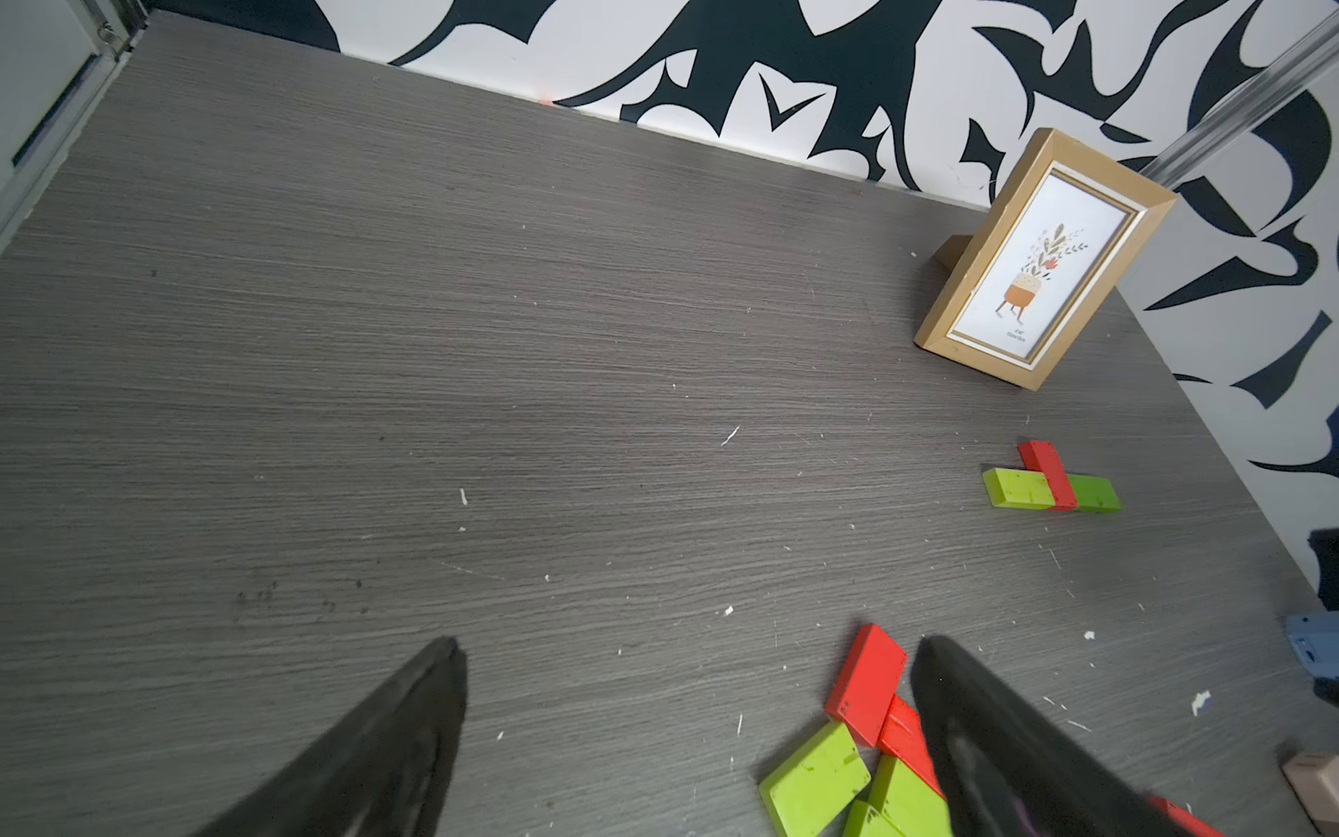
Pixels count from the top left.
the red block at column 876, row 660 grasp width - 3.5 centimetres
